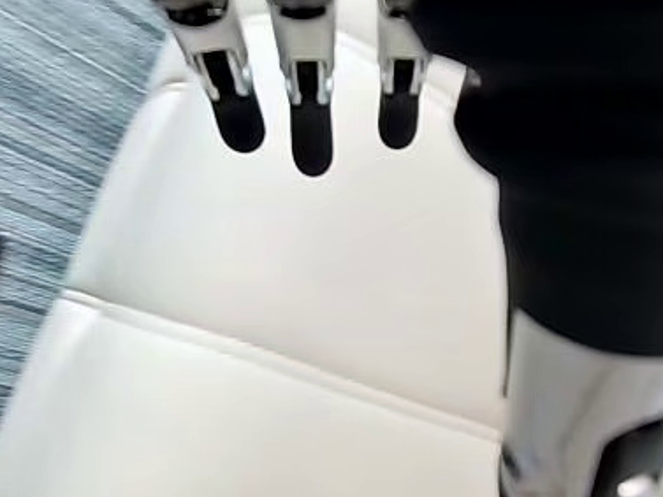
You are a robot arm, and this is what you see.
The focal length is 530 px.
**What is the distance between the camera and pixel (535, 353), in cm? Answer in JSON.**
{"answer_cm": 7.8}

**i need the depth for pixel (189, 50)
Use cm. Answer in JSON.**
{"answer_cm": 13.6}

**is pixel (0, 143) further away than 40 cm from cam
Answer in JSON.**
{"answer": true}

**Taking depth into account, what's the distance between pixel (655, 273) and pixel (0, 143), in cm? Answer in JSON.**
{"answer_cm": 65.2}

